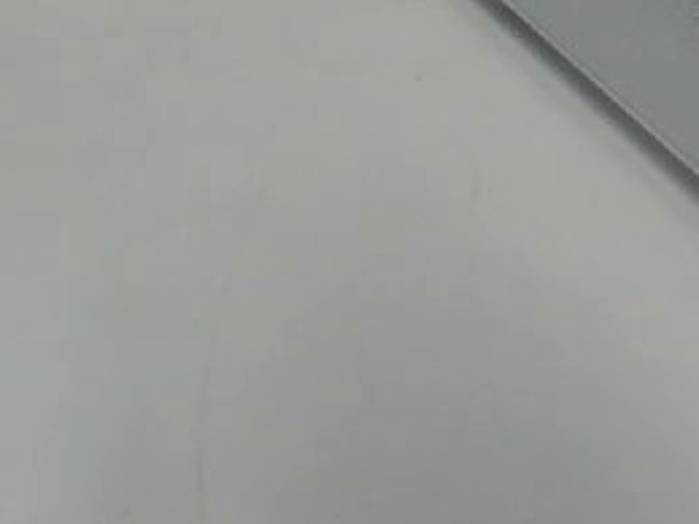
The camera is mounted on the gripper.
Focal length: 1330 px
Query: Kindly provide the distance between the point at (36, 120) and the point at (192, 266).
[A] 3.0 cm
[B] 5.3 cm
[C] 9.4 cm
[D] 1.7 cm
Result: C
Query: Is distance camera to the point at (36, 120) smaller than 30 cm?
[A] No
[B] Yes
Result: A
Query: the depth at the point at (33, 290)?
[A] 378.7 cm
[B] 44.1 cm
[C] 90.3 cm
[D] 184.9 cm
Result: B
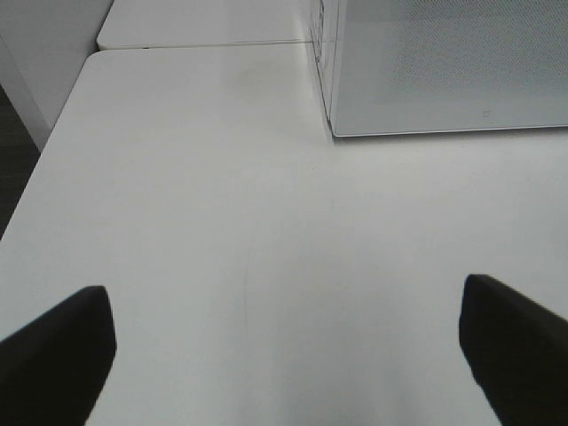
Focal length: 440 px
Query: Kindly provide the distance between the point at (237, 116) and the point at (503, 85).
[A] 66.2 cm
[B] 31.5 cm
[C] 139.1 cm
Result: B
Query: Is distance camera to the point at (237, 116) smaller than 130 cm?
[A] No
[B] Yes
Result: B
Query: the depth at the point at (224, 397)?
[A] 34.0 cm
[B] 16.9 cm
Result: A
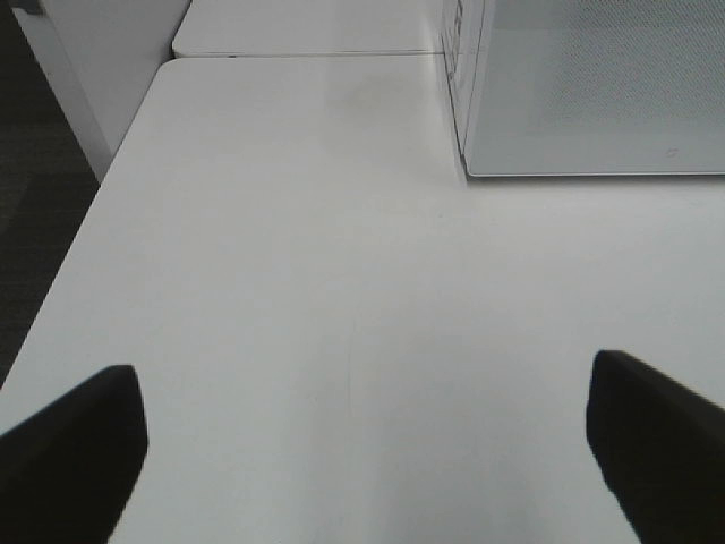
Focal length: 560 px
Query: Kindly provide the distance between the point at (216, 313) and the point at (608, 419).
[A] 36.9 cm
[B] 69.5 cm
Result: A
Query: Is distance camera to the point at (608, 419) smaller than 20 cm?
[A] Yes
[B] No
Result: A
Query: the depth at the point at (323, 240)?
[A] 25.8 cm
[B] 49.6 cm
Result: B
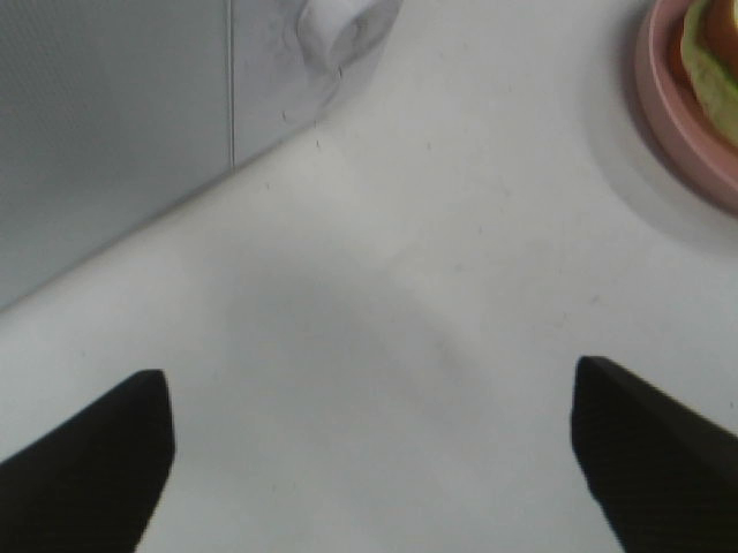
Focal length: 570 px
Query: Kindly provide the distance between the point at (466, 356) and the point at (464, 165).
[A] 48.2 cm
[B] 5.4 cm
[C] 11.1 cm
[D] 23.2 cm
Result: C
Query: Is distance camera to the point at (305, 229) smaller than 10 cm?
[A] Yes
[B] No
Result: B
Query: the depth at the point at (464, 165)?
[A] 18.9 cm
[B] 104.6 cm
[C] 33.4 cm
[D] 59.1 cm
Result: C
